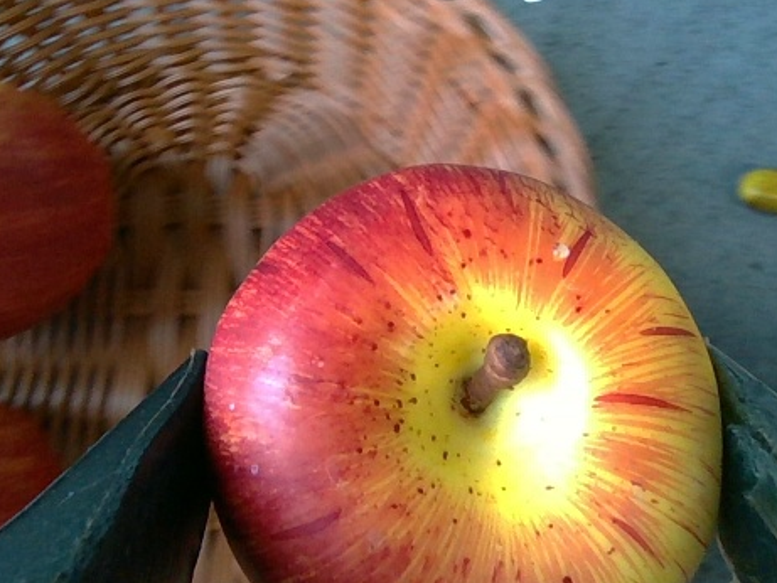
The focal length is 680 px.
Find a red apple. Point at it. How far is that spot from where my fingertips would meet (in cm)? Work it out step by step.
Where the fingertips would meet: pixel (446, 374), depth ≈ 10.2 cm
Red apple: pixel (401, 491), depth ≈ 7.3 cm
Ahead = object depth - fingertip depth = 7.3 - 10.2 = -2.9 cm
Right of the fingertips ≈ -0.7 cm
Down from the fingertips ≈ 0.7 cm
Total distance = √(ahead² + right² + down²) = √((-2.9)² + (-0.7)² + 0.7²) = 3.1 cm
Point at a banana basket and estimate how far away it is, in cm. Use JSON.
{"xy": [260, 44], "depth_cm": 24.4}
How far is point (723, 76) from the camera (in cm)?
28.7
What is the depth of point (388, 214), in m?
0.085
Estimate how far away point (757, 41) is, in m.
0.296
